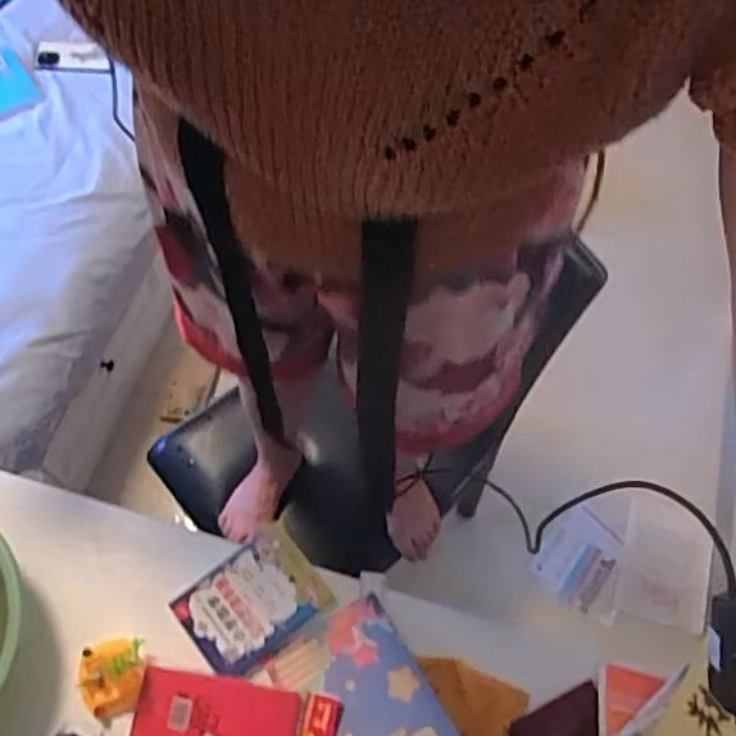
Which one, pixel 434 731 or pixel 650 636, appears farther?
pixel 650 636

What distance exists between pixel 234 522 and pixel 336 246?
2.543 feet

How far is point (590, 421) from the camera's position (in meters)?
1.547

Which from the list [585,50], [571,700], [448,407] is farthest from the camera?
[571,700]

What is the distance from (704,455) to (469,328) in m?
1.276

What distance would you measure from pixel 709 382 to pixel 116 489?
4.248 ft

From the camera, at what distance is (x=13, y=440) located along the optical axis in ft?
3.956

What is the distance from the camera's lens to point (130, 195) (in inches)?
55.84

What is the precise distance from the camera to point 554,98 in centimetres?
23.6

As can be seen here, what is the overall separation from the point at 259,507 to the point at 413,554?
0.243 metres

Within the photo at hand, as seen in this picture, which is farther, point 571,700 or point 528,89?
point 571,700

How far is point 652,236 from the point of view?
1.561 meters

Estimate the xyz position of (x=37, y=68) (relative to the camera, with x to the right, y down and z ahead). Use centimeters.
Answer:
(-64.8, -58.7, 146.9)

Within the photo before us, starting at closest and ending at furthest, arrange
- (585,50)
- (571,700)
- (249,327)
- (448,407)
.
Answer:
(585,50), (249,327), (448,407), (571,700)

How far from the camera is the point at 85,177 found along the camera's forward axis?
139.1 centimetres

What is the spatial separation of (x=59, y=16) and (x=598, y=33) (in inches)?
63.07

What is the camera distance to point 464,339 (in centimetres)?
56.8

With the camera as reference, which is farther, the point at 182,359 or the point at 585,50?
the point at 182,359

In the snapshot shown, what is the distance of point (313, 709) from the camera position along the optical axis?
74.3cm

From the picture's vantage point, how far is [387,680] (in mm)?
750

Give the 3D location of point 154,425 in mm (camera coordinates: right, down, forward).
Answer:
(-458, 123, 1598)

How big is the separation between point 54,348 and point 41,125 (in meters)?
0.450

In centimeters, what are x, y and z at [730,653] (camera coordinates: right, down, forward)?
(20.9, 16.4, 42.5)
